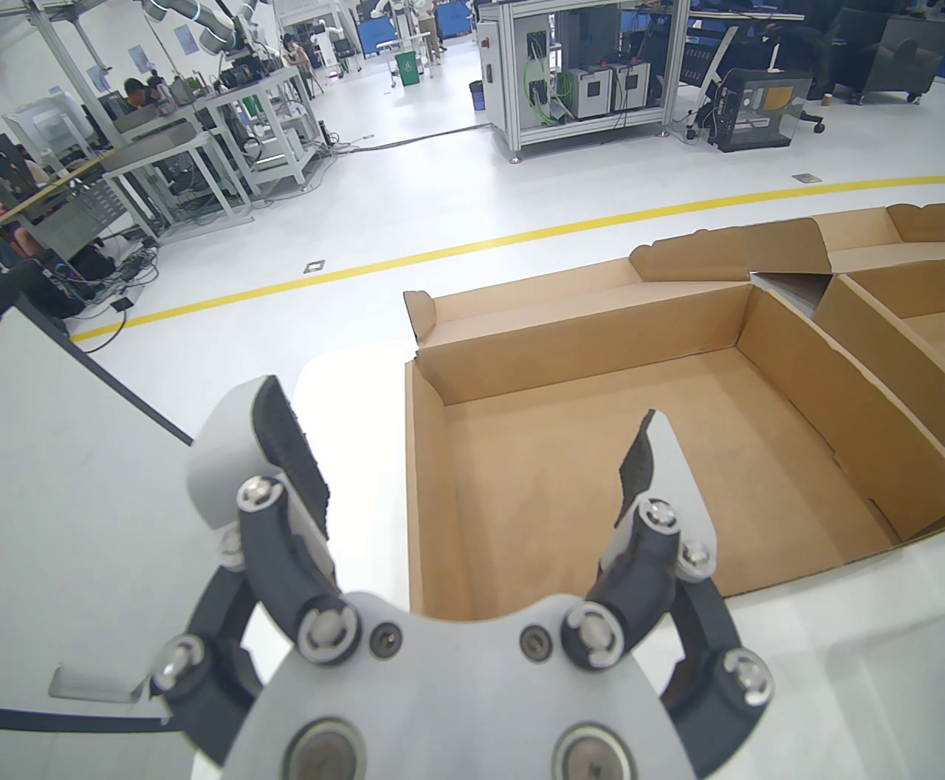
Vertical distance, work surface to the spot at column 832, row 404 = 1.4 inches.
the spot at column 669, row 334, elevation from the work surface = 1.3 inches.
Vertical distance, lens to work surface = 10.8 inches.
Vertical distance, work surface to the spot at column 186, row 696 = 8.1 inches.
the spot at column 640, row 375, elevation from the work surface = 0.0 inches.
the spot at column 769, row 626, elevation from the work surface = 0.0 inches.
